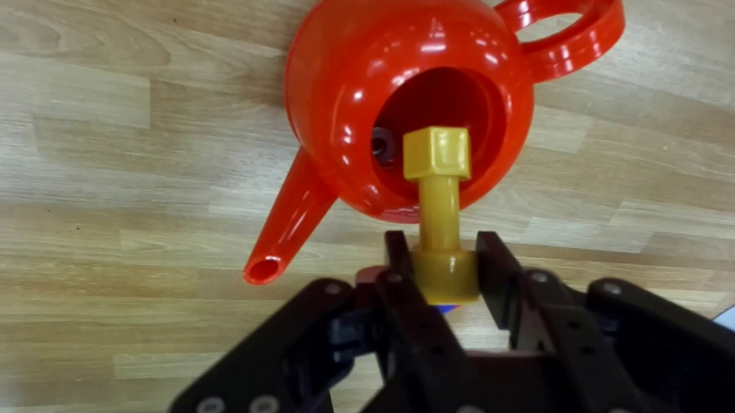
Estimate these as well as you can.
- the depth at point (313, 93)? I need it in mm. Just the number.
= 161
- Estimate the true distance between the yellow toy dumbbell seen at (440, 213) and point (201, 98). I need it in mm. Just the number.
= 137
